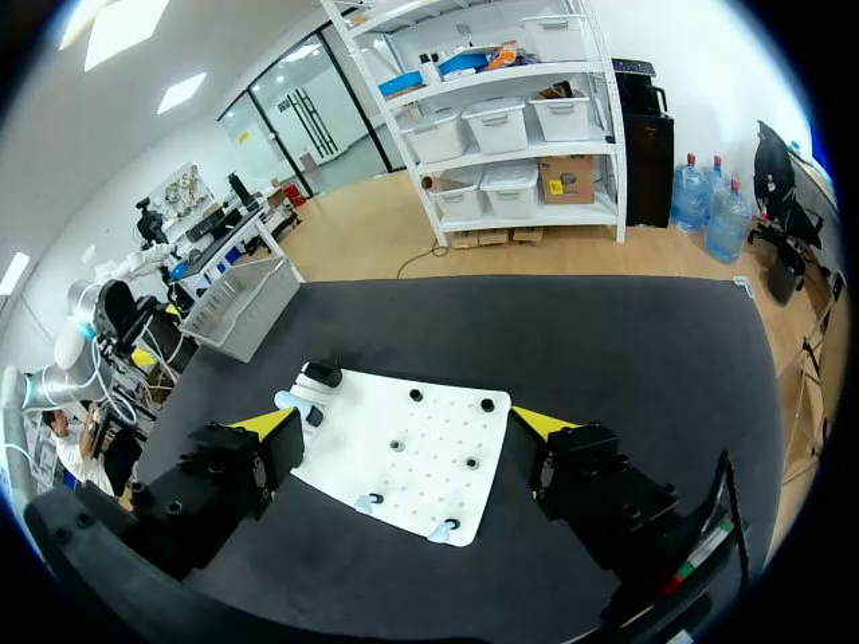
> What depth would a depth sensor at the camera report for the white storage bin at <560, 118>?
Maybe 96.9 cm.
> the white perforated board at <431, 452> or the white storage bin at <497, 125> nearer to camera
The white perforated board sits closer.
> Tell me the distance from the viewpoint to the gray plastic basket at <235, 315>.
66.5 cm from the camera.
